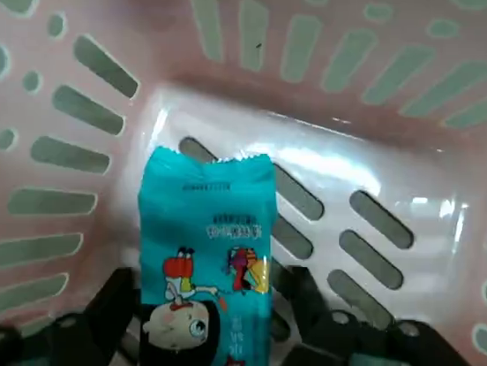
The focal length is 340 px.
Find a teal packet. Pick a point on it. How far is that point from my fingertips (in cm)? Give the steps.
Where the fingertips would meet: pixel (214, 275), depth ~ 15.6 cm
Teal packet: pixel (206, 251), depth ~ 12.1 cm
Forward = object depth - fingertip depth = 12.1 - 15.6 = -3.5 cm
Right of the fingertips ~ -0.1 cm
Down from the fingertips ~ -2.1 cm
Straight-line distance = sqrt(forward**2 + right**2 + down**2) = sqrt((-3.5)**2 + (-0.1)**2 + (-2.1)**2) = 4.1 cm
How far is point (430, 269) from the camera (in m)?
0.147
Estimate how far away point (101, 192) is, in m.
0.143
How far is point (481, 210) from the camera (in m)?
0.139
